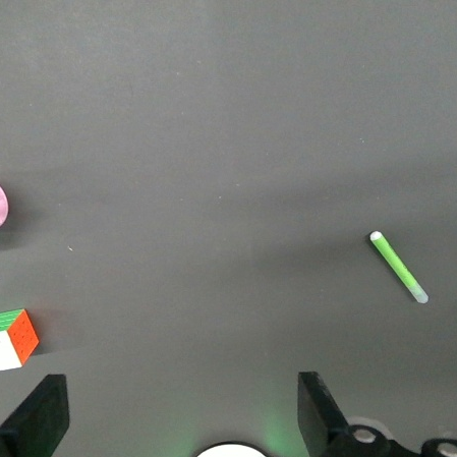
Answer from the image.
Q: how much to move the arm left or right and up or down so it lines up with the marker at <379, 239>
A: 23.5 centimetres right, 4.3 centimetres up
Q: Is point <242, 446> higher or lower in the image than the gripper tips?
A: lower
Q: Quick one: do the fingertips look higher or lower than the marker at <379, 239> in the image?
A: lower
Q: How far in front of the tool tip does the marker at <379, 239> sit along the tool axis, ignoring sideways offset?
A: 36.3 centimetres
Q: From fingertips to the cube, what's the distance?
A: 44.8 centimetres
